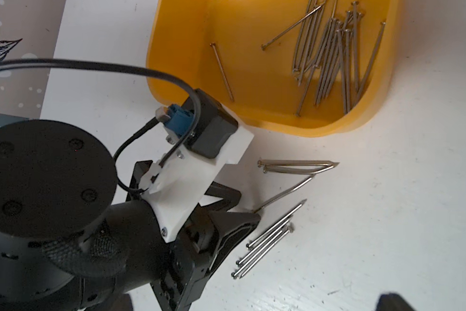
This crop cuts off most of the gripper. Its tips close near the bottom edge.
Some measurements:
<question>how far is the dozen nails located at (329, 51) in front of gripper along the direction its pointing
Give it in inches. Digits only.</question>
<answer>9.0</answer>
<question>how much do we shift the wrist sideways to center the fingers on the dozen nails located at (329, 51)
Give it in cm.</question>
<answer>right by 6.7</answer>
